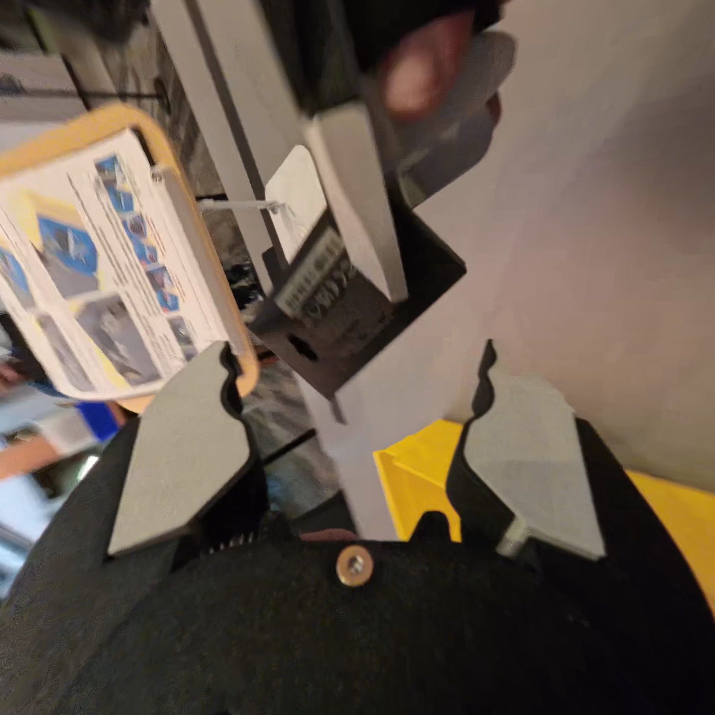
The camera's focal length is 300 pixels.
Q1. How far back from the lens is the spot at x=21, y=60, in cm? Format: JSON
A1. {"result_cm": 386.8}

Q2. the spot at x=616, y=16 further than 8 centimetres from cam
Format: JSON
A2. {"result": true}

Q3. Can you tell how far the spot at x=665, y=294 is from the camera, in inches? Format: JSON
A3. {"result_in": 7.1}

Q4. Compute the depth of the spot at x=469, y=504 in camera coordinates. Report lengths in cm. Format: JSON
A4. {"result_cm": 6.7}

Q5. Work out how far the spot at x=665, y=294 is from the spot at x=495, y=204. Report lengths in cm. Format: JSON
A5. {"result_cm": 12.5}

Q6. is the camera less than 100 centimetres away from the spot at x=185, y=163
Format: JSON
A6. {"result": false}

